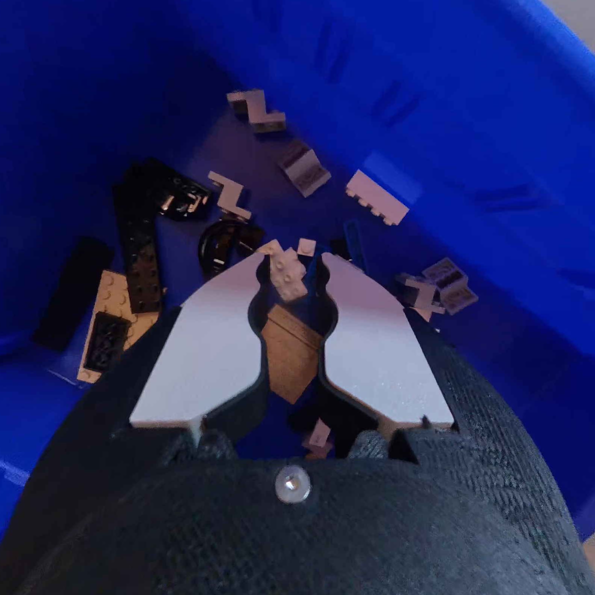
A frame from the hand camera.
Give me the range from the camera to the spot at (522, 108). [mm] Return JSON.

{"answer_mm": 64}

i need the depth for the small white plate at pixel (288, 278)
[mm] Return JSON.

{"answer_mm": 155}

In terms of distance to the camera, which is greater: the blue bin at pixel (441, 73) or the spot at (466, 266)? Return JSON.

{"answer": "spot at (466, 266)"}

What depth would a depth sensor at the camera report for the spot at (119, 378)? [mm] Return JSON.

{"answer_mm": 73}

Compare the depth of the spot at (440, 137) and the spot at (34, 389); which is closer to the camera? Return JSON.

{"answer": "spot at (440, 137)"}

how far away is the spot at (438, 419) from the camera in this shot
[mm] Return JSON.

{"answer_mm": 66}

What's the camera depth reading for the spot at (279, 34)? [mm] Return JSON.

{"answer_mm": 89}

